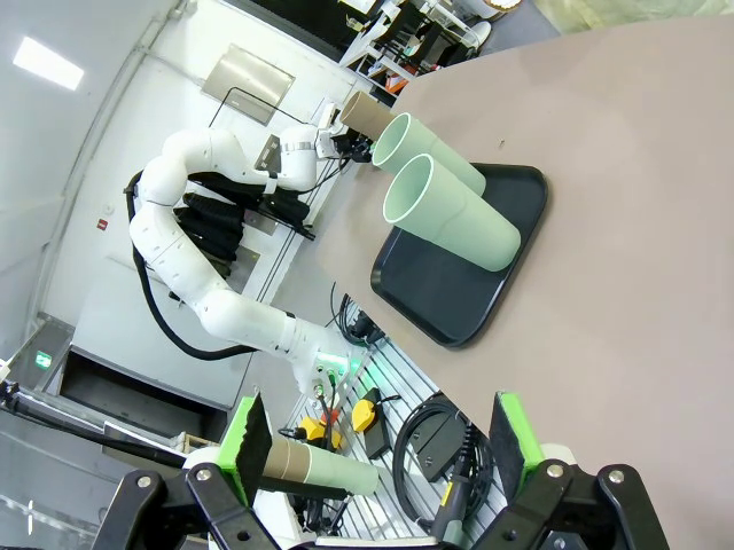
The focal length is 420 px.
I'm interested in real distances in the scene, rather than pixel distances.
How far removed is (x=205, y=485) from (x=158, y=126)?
4.38 meters

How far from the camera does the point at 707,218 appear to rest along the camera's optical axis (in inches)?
11.30

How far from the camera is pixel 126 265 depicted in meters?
3.81

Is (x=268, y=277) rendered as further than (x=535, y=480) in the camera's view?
Yes

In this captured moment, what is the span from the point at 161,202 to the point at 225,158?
24.7cm

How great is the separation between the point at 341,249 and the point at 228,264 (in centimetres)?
322.9

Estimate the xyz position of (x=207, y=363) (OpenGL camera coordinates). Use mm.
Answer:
(-1831, -863, -4331)

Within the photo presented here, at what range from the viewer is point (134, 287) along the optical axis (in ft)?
12.74

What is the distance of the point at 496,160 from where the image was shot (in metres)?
0.61

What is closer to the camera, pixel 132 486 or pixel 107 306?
pixel 132 486

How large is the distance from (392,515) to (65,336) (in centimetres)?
452.1

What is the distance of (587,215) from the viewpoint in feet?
1.37

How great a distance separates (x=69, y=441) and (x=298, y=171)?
357.5 cm

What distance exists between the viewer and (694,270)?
287mm

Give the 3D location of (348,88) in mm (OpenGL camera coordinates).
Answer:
(-258, 2129, -4149)

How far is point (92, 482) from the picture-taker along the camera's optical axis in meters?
2.81

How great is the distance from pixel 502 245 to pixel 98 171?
4.32 meters

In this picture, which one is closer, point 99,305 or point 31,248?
point 31,248

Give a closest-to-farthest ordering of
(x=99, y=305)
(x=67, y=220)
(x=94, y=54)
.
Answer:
(x=94, y=54), (x=67, y=220), (x=99, y=305)

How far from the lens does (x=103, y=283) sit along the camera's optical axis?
375.4 cm

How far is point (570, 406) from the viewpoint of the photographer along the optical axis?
35.1 cm

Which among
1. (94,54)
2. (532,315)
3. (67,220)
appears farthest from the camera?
(67,220)

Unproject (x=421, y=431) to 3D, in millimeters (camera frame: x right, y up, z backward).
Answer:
(88, -257, -705)
